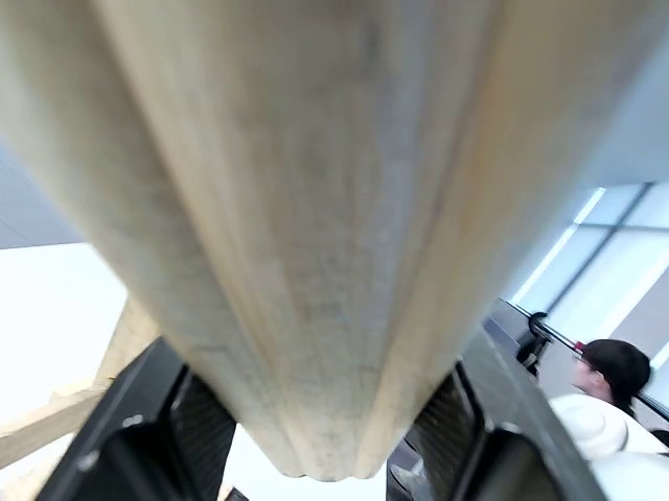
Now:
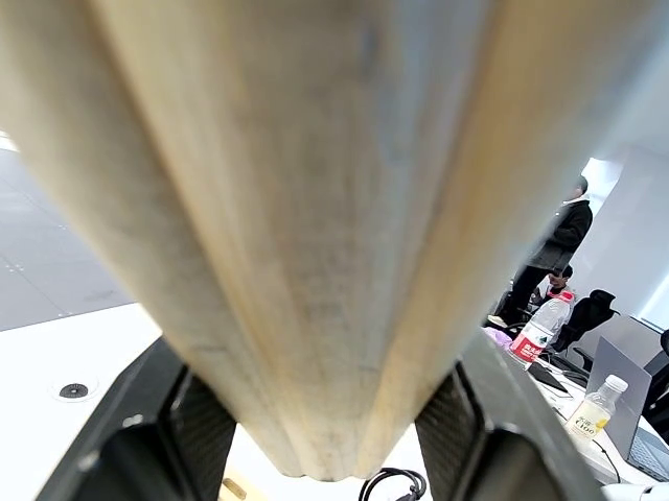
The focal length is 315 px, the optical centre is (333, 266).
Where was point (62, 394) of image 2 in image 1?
out of view
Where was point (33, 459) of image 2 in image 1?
out of view
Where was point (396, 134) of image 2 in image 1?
moved
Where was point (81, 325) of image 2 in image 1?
out of view
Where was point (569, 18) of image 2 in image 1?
out of view
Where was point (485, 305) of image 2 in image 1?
on the gripper
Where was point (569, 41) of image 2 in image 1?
out of view
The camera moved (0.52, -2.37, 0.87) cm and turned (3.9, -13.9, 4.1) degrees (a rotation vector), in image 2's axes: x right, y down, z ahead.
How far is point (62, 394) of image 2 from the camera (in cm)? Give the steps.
Same point in image 1: out of view, so can't triangulate
Depth by eye ≈ 38.8 cm
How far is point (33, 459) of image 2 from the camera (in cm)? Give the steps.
Same point in image 1: out of view, so can't triangulate
Depth by eye ≈ 31.3 cm
